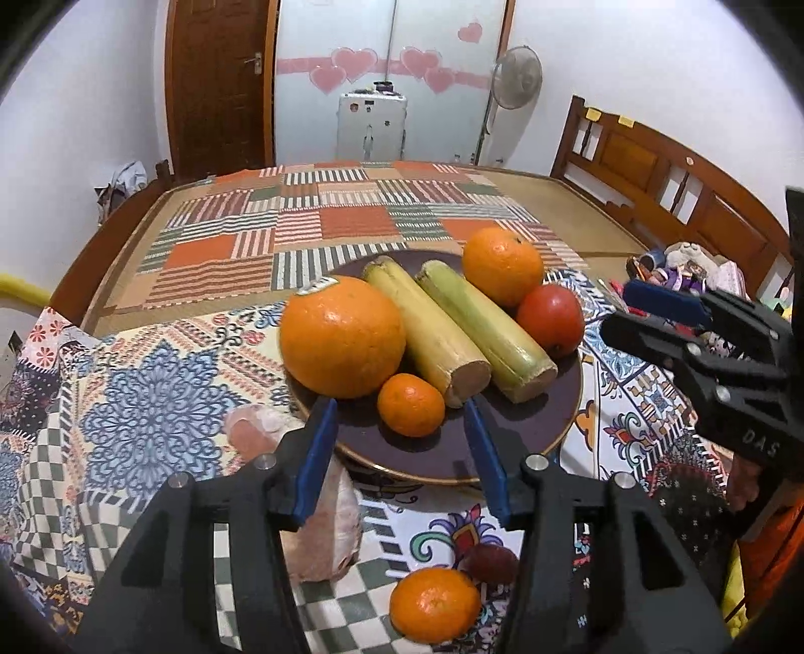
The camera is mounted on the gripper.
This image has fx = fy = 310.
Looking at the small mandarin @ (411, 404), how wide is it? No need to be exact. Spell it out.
Three centimetres

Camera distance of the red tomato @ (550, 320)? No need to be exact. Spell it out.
Seventeen centimetres

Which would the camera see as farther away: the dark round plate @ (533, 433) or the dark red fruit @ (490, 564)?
The dark round plate

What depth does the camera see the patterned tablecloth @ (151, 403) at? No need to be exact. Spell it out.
Fifteen centimetres

